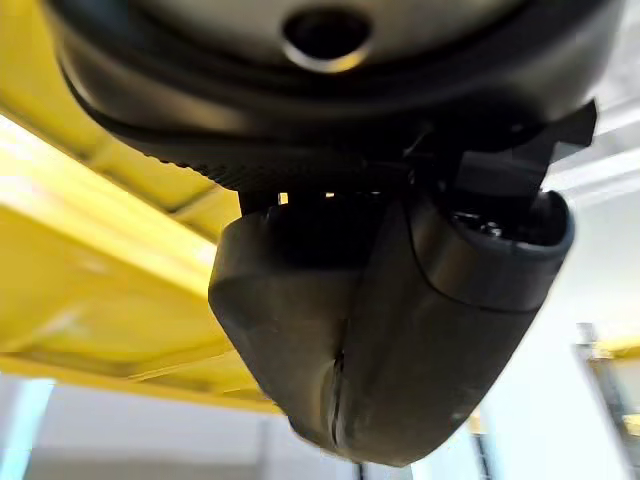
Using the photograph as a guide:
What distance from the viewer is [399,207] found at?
0.066m

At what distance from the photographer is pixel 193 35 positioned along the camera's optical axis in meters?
0.048

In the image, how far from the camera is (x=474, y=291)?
0.201ft

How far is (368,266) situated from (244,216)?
1.66 inches

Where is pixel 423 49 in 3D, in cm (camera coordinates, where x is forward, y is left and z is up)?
(4.7, -1.4, 3.2)

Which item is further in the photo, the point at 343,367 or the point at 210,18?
the point at 343,367

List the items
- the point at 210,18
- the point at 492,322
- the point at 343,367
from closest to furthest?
1. the point at 210,18
2. the point at 492,322
3. the point at 343,367

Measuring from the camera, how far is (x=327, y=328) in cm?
9.2

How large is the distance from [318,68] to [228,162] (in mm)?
26

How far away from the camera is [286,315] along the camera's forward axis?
0.089 m

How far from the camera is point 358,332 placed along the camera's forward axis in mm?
85

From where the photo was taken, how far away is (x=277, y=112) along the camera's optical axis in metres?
0.055

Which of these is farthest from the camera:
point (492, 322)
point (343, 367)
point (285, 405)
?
point (285, 405)

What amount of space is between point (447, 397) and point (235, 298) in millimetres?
66

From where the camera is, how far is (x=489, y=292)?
2.41 inches

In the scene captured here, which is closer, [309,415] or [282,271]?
[282,271]

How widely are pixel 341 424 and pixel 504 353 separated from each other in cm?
6.1

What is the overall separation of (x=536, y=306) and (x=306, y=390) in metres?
0.078

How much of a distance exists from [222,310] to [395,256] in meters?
0.057

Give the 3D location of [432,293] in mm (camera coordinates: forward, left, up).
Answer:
(64, -21, -8)

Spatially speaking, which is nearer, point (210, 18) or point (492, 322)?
point (210, 18)

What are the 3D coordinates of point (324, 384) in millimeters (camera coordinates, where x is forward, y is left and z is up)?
(104, 3, -45)

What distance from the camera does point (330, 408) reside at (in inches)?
4.24
